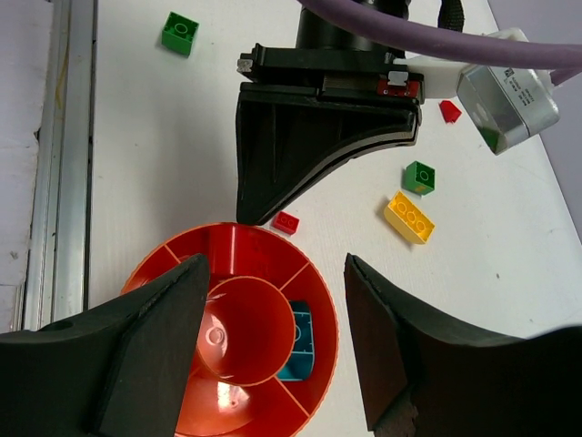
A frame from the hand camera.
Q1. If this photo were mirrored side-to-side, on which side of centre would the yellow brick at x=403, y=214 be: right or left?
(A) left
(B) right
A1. (A) left

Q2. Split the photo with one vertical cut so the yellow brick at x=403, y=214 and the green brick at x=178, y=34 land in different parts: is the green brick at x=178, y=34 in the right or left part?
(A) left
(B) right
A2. (A) left

